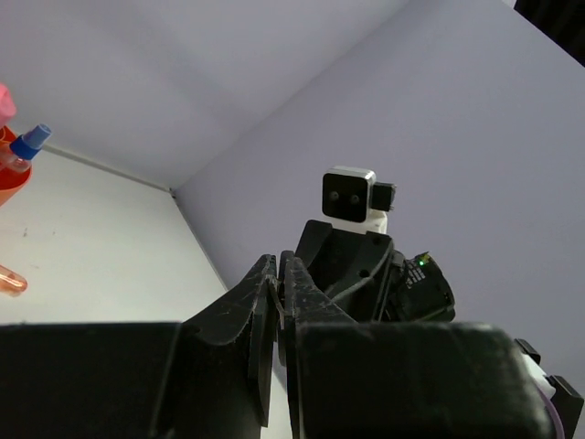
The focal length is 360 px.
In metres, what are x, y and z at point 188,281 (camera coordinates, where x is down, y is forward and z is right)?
(0.118, 0.744, -0.221)

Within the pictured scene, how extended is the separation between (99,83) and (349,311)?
0.605 meters

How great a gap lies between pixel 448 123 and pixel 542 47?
0.821ft

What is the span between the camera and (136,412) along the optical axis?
30mm

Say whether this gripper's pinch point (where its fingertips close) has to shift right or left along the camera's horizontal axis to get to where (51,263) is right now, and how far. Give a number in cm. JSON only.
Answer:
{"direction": "left", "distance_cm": 31.6}

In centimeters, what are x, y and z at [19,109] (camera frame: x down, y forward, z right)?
(-18.5, 56.9, -44.3)

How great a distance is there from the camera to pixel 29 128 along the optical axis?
606 mm

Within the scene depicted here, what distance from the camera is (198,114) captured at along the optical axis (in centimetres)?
81.6

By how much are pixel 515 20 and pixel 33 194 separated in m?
1.020

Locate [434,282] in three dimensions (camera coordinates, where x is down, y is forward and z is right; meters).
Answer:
(0.052, 0.323, 0.127)

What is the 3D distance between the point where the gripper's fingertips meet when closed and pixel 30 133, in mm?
357

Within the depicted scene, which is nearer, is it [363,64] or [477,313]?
[477,313]

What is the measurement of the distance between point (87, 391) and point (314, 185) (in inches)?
34.82

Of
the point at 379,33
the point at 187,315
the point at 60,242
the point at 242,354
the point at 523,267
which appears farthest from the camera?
the point at 379,33

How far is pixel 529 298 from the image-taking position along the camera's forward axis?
2.357ft

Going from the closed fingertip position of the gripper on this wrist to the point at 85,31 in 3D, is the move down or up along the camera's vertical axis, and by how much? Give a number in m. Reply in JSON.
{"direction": "up", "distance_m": 0.304}

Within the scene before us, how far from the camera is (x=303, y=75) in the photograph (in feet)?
2.991

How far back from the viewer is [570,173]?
725 millimetres

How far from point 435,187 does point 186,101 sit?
1.904ft

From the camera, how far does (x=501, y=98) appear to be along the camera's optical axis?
0.789 meters

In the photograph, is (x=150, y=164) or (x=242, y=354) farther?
(x=150, y=164)

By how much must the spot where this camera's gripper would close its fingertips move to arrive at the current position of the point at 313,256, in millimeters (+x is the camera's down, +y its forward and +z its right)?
(8, 116, 19)

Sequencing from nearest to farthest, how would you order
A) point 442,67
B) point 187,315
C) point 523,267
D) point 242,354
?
point 242,354
point 187,315
point 523,267
point 442,67

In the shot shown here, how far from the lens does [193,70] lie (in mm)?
702

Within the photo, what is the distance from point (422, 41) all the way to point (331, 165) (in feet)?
1.228

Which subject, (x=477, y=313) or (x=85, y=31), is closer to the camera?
(x=85, y=31)

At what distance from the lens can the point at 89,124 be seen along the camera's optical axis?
26.28 inches
